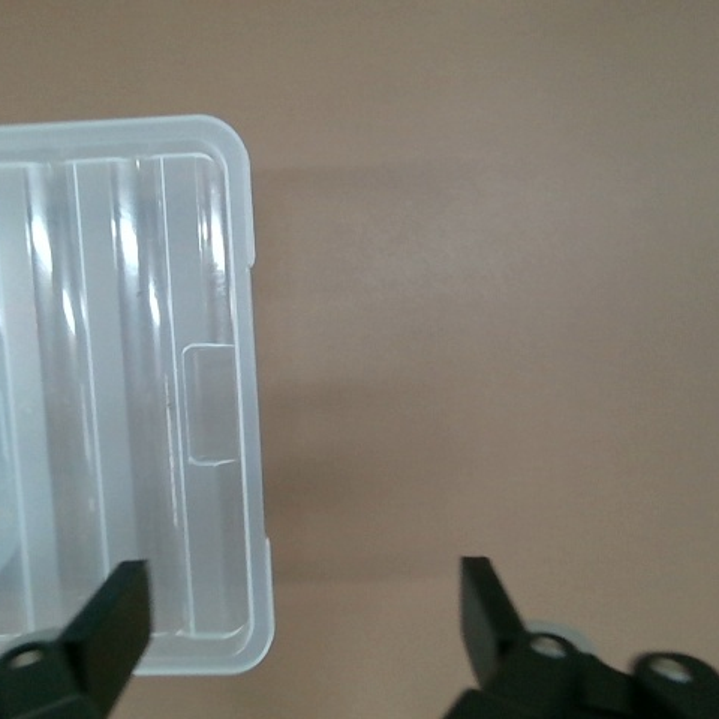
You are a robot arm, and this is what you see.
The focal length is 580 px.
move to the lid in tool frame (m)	left by 0.22, up by 0.02 and forward by 0.32
